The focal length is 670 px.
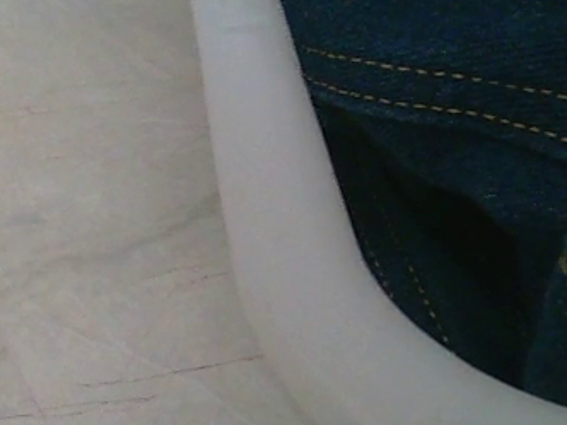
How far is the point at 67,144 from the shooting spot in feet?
0.805

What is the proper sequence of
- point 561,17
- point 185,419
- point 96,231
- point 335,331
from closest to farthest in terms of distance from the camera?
point 335,331 < point 561,17 < point 185,419 < point 96,231

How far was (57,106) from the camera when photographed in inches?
10.27

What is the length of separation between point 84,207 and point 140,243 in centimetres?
2.7

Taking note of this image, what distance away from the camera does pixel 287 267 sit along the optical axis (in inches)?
2.58

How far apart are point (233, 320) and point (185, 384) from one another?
0.025 meters

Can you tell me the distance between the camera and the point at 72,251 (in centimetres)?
20.8

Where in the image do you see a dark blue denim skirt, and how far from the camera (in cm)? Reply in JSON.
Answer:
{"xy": [489, 26], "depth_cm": 11.2}

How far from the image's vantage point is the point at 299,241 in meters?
0.068

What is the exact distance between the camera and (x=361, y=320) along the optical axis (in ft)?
0.205

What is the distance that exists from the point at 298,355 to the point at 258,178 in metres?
0.023

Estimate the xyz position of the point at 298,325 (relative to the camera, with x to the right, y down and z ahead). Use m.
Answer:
(0.001, 0.010, 0.062)

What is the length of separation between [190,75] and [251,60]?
0.612 feet

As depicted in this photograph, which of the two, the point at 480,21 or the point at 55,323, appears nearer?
the point at 480,21

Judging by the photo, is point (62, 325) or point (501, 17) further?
point (62, 325)

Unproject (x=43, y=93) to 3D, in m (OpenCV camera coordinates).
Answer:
(-0.097, -0.049, 0.267)

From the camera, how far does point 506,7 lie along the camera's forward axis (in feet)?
0.375

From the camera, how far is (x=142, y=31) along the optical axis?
29.8 cm
